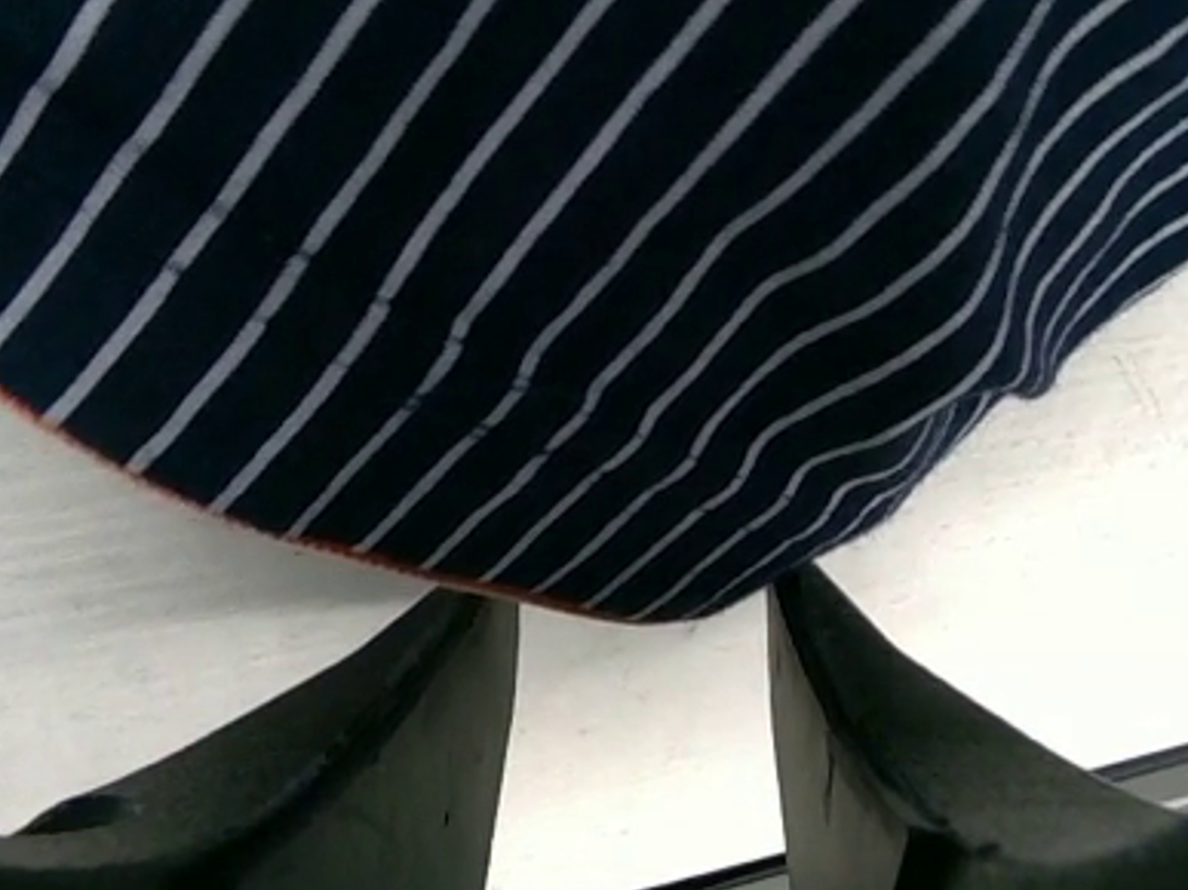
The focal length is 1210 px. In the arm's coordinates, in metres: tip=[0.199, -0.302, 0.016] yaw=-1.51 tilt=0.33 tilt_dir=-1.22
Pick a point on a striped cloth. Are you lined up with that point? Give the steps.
Striped cloth: pixel (520, 136)
Going straight down, the gripper lands at: (640, 573)
Offset right in the image ~ -0.010 m
Offset up in the image ~ 0.069 m
Image right, in the arm's axes = (cos(yaw), sin(yaw)) = (cos(-1.51), sin(-1.51)) = (0.061, -0.998)
Image up, in the arm's axes = (-sin(yaw), cos(yaw)) = (0.998, 0.061)
Move = offset right * image right + offset up * image up = -0.010 * (0.061, -0.998) + 0.069 * (0.998, 0.061) = (0.068, 0.014) m
Goal = tip + move = (0.199, -0.302) + (0.068, 0.014) = (0.267, -0.288) m
Distance to move = sqrt(0.068**2 + 0.014**2) = 0.069 m
Lined up (within 0.02 m)? 0.069 >= 0.02, so no
